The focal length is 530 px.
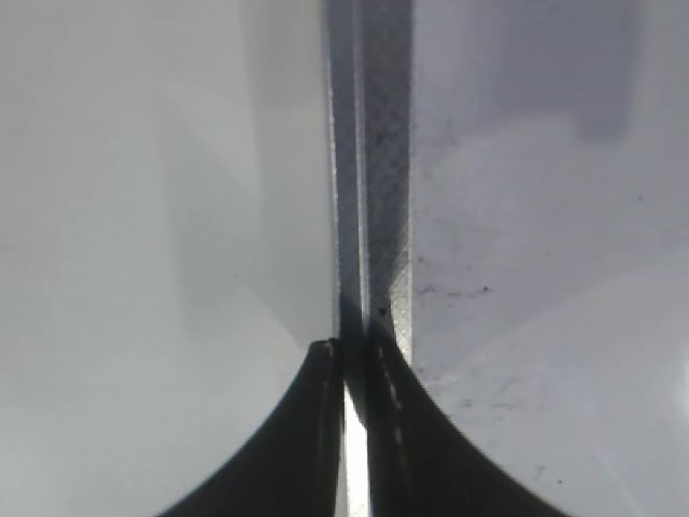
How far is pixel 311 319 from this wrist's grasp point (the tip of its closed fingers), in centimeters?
1.7

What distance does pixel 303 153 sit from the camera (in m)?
0.109

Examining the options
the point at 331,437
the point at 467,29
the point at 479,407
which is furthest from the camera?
the point at 479,407

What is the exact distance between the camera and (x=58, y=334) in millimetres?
120

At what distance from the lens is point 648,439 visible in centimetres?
13.6

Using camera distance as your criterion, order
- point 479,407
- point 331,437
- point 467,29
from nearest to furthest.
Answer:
point 331,437
point 467,29
point 479,407

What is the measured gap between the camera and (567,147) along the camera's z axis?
0.109 m

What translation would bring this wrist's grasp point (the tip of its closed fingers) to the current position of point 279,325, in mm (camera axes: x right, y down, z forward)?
(-17, -12, 2)

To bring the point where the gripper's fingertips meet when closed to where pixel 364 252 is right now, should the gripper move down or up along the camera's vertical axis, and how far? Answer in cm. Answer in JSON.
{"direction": "up", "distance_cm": 2.9}

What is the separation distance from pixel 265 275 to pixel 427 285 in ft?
0.119

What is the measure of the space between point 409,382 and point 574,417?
6.0cm

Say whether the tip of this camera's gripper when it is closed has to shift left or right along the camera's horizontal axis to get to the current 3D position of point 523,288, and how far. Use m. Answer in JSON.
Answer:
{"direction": "right", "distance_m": 0.038}

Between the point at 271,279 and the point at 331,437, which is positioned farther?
the point at 271,279

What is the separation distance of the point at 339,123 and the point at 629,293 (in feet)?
0.252

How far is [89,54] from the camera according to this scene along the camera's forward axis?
0.333 ft

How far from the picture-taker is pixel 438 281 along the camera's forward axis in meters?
0.117

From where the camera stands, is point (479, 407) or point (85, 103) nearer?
point (85, 103)

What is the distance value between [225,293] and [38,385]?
0.050 meters

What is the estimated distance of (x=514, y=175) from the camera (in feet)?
0.363

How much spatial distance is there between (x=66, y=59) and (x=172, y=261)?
0.145 feet

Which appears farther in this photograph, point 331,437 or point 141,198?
point 141,198

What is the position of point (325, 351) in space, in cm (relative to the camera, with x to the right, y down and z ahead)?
(-0.4, 2.3, 11.0)

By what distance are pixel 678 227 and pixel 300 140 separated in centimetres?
8.4

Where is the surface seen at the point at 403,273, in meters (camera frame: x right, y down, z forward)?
(0.013, 0.007, 0.115)

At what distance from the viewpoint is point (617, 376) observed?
0.129 metres

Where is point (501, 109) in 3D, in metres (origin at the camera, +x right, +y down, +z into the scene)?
(0.031, -0.026, 0.106)

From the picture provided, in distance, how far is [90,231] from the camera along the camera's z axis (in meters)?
0.113
